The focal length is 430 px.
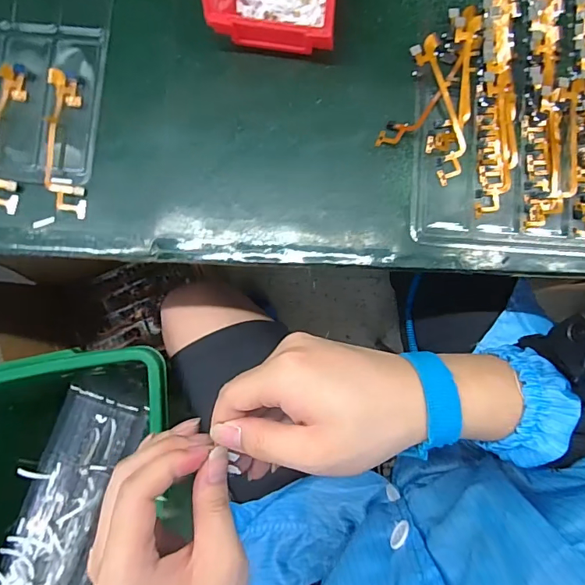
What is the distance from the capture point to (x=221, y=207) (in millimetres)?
383

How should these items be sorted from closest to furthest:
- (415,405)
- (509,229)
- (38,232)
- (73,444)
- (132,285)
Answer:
1. (415,405)
2. (509,229)
3. (38,232)
4. (73,444)
5. (132,285)

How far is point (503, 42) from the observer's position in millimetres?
363

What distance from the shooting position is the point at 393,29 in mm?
385

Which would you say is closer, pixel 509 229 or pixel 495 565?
pixel 495 565

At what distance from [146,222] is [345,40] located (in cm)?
24.2

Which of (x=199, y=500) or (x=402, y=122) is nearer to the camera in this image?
(x=199, y=500)

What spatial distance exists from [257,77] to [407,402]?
31.6 cm

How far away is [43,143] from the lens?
399 millimetres

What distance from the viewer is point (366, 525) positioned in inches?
13.13

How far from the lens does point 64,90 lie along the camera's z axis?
40.2cm

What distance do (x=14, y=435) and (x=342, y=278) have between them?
2.341 ft

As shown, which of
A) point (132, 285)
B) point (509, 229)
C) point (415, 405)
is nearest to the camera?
point (415, 405)

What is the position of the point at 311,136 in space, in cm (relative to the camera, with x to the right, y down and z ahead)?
(2.0, -14.0, 38.2)

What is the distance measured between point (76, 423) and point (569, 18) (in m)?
0.68

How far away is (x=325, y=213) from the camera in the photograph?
374 millimetres

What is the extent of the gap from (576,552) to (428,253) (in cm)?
23.0

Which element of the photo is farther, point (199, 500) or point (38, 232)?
point (38, 232)

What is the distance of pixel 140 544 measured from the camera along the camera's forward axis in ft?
0.72

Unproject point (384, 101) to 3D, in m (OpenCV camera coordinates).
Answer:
(0.085, -0.171, 0.376)

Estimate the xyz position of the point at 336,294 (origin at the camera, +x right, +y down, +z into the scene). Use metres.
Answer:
(0.120, 0.004, 1.101)

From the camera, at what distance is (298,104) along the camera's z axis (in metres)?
0.39

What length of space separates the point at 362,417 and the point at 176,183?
26.7 centimetres
